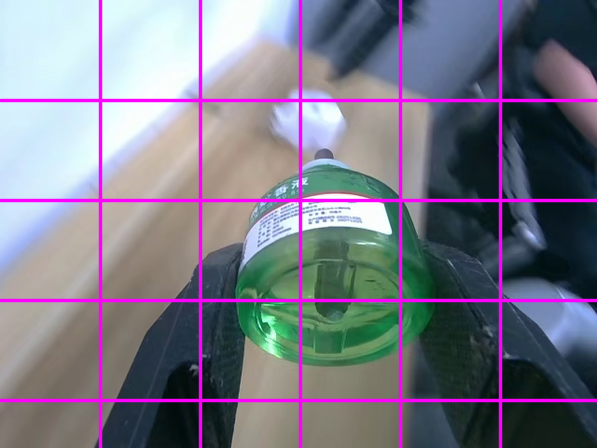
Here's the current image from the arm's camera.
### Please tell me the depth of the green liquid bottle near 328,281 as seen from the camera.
About 75 millimetres.

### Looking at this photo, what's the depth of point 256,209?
Around 91 millimetres.

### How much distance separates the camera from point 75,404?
Looks like 205 millimetres.

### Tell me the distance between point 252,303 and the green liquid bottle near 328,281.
Looks like 17 millimetres.

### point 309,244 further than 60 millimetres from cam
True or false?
True.

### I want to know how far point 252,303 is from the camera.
Around 79 millimetres.

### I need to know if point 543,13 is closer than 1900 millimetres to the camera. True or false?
True.

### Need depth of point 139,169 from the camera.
Estimated at 328 millimetres.

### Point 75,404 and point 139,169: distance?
The distance is about 194 millimetres.

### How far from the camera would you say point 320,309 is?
That's 80 millimetres.

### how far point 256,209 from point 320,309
I'd say 29 millimetres.

